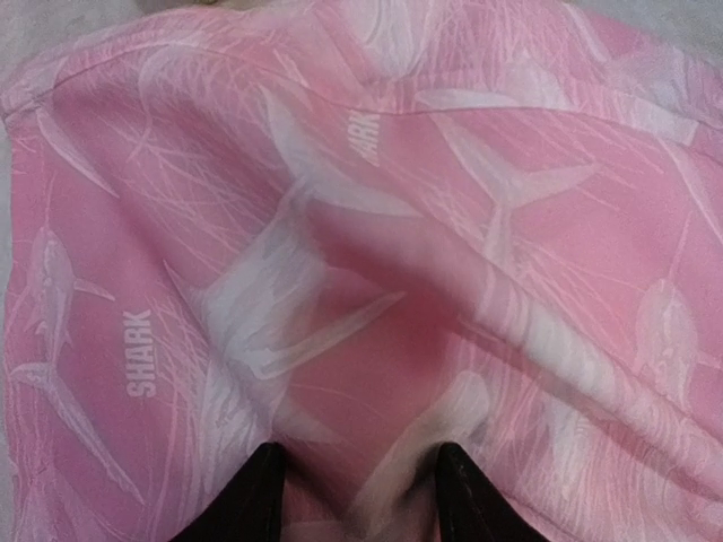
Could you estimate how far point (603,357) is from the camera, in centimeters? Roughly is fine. About 10cm from the camera.
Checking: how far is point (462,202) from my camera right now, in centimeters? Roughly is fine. Its depth is about 11cm.
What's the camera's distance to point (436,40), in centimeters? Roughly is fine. Roughly 11cm from the viewpoint.
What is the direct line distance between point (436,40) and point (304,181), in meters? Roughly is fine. Straight line: 0.07m.
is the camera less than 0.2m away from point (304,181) yes
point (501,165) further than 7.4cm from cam yes
